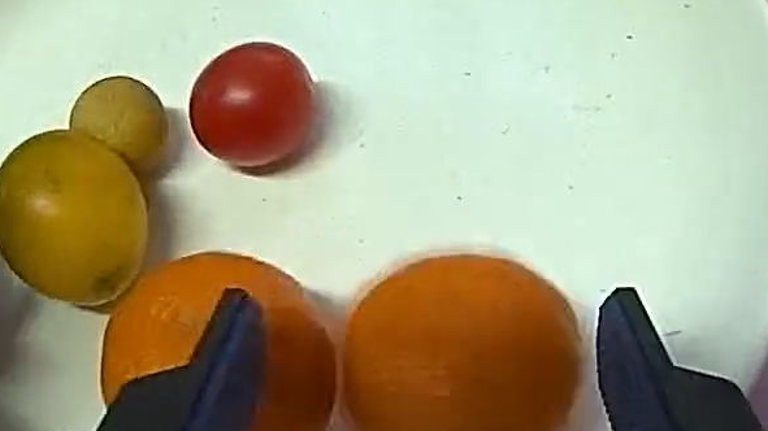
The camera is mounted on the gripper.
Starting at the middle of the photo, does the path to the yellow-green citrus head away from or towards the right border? away from
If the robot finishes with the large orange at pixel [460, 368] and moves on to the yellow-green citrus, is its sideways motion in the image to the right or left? left
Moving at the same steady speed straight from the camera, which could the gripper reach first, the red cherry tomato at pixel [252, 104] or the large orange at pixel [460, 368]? the large orange
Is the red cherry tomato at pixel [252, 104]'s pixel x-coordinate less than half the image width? yes
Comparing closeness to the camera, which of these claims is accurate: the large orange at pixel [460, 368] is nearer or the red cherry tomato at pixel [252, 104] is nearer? the large orange is nearer
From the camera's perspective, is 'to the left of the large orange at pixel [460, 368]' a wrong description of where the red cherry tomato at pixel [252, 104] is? no
